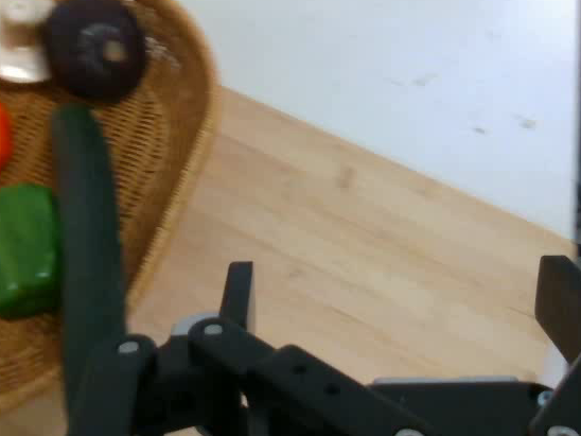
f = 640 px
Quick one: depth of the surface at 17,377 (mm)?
About 429 mm.
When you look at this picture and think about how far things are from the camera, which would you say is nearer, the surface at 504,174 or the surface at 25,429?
The surface at 25,429.
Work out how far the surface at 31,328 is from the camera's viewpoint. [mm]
About 450 mm.
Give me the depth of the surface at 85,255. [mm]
About 390 mm.
